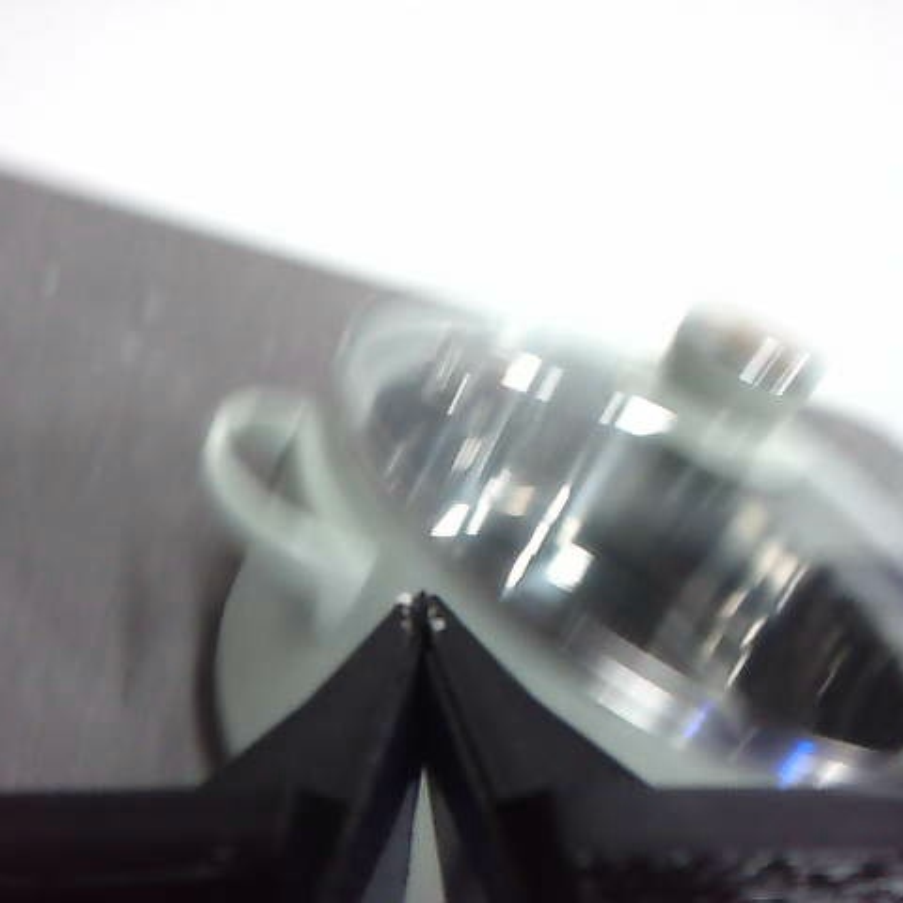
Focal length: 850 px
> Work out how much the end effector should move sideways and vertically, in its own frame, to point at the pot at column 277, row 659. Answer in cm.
left: 4.3 and down: 7.6
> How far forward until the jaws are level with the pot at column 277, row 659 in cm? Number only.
10.3
